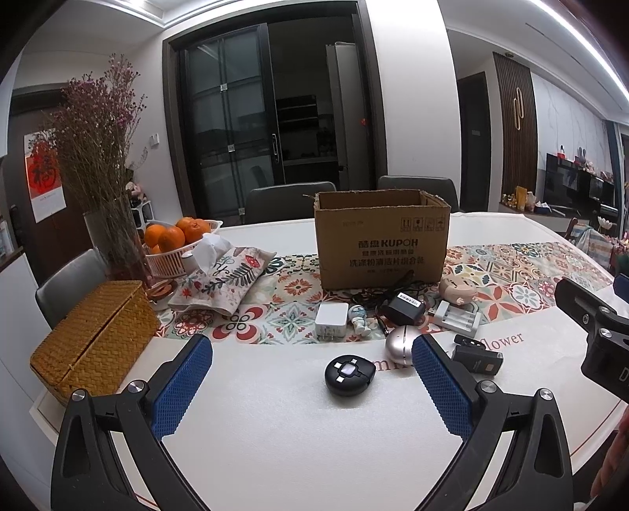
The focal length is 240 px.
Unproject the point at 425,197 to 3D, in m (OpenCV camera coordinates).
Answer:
(0.234, -0.143, 0.446)

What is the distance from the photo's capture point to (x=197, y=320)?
1.298 ft

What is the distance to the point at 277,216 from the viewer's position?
903 millimetres

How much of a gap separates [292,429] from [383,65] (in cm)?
182.1

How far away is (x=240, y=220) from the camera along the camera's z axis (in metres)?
1.849

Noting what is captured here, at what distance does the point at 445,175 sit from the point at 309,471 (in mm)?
1826

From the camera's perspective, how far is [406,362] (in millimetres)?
259

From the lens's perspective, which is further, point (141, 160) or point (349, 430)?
point (141, 160)

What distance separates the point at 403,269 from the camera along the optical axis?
400 mm

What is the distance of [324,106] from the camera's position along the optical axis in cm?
158.4

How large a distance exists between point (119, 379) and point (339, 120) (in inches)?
74.10

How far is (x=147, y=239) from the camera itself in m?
0.581

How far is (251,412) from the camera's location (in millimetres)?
237

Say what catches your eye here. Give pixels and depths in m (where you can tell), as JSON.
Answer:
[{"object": "white battery charger", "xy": [458, 317], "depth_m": 0.322}, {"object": "round black cable case", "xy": [350, 374]}, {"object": "open cardboard box", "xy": [381, 240], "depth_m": 0.377}, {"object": "white charger cube", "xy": [331, 317], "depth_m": 0.342}, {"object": "fabric tissue pouch", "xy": [220, 279], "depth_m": 0.396}, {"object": "black power adapter", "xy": [405, 307], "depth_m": 0.329}]

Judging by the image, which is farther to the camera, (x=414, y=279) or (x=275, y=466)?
(x=414, y=279)

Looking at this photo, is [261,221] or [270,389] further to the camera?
[261,221]

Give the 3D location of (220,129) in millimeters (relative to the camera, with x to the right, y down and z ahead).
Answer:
(-673, -1018, 1487)

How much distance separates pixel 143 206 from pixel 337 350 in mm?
1947
